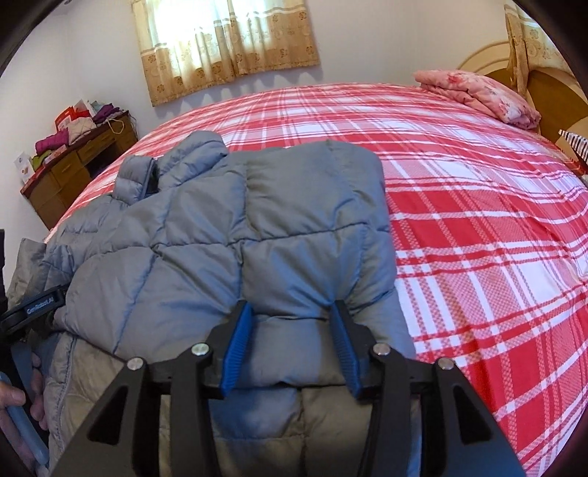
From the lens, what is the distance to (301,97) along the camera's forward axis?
60.2 cm

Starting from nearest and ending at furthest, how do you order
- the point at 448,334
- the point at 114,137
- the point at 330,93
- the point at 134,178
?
the point at 448,334
the point at 134,178
the point at 330,93
the point at 114,137

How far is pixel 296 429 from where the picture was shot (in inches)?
2.94

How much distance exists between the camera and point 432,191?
184 millimetres

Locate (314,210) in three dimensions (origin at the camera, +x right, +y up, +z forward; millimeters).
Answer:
(15, 21, 121)

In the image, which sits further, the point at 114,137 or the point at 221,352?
the point at 114,137

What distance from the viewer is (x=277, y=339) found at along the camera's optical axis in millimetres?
101

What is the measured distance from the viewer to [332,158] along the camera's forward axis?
14.4 cm

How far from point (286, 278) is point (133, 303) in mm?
93

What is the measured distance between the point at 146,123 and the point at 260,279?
232.1cm

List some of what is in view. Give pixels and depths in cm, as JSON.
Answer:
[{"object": "bed", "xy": [477, 220], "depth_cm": 14.9}]

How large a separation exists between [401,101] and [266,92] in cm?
60.6

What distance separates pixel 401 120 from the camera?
13.39 inches

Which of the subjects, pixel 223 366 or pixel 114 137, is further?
pixel 114 137

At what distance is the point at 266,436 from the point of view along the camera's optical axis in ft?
0.237

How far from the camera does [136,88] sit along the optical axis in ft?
4.233

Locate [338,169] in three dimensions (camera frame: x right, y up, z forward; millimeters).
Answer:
(33, 52, 138)

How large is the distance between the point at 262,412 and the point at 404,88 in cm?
110.2
